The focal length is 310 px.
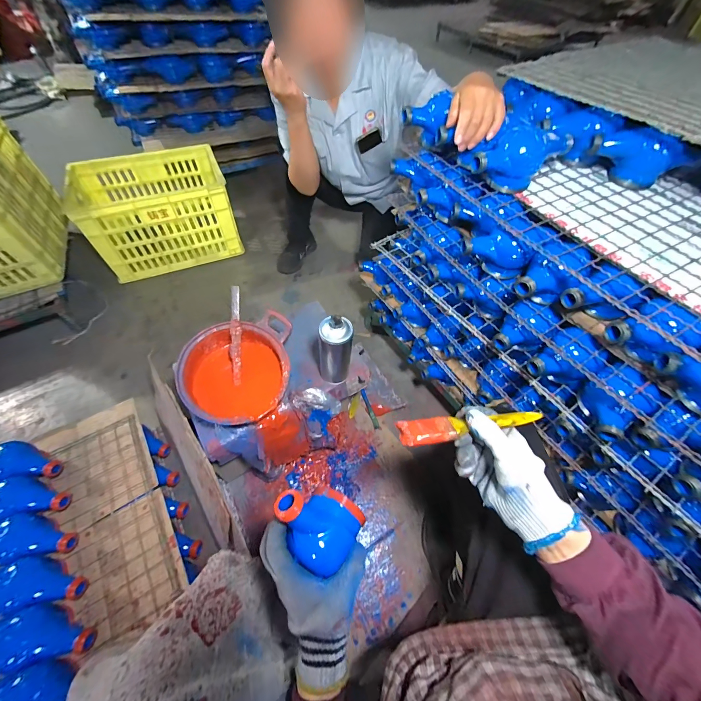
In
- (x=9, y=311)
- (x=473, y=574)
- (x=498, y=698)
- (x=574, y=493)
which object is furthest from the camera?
(x=9, y=311)

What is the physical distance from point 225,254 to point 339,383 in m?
0.964

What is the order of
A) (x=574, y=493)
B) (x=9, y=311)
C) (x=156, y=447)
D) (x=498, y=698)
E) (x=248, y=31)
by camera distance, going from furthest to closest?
1. (x=248, y=31)
2. (x=9, y=311)
3. (x=156, y=447)
4. (x=574, y=493)
5. (x=498, y=698)

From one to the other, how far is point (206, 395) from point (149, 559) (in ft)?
1.201

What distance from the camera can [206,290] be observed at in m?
1.248

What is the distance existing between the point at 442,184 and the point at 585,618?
674mm

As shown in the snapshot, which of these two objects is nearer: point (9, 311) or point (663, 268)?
point (663, 268)

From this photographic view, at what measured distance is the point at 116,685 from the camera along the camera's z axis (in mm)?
304

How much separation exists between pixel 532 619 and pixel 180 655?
42.0cm

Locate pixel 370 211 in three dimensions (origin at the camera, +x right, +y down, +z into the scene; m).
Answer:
(0.074, -0.513, 1.126)

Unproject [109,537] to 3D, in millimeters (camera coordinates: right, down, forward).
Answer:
(-515, 399, 653)

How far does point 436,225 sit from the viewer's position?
0.659 meters

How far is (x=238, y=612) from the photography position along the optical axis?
17.07 inches

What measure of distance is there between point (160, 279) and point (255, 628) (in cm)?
126.8

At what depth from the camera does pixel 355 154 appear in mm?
945

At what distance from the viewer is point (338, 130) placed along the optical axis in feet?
2.950

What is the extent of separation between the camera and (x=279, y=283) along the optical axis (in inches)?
50.22

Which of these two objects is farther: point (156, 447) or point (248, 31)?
point (248, 31)

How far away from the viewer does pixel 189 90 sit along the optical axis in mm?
1303

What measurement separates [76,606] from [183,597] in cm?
37.3

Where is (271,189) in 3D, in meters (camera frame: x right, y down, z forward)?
(-0.443, -0.907, 1.718)

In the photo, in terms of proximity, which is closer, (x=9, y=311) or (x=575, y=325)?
(x=575, y=325)

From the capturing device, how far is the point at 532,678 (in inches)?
13.09
